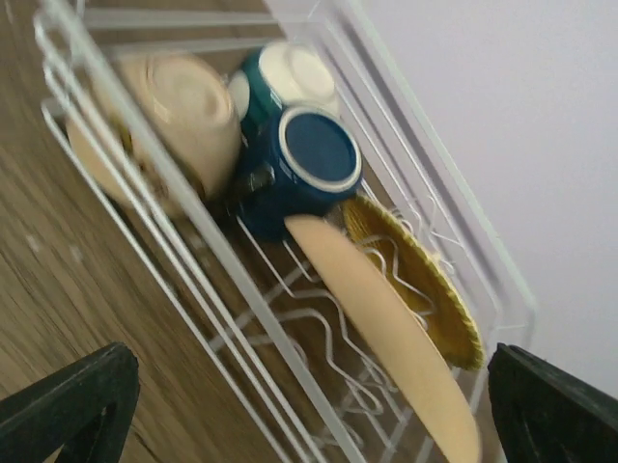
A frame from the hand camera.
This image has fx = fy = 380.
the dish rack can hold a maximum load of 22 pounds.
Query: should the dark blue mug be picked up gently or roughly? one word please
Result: gently
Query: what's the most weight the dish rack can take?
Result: 22 pounds
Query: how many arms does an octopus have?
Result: eight arms
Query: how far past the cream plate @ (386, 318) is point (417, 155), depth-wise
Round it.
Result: Approx. 0.29 m
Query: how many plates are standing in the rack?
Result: two plates
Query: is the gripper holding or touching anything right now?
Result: no, the gripper is empty and isn't touching anything.
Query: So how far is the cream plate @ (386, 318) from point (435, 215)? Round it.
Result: Approx. 0.34 m
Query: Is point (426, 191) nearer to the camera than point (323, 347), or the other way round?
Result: Point (323, 347)
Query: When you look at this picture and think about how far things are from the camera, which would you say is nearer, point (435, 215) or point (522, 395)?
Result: Point (522, 395)
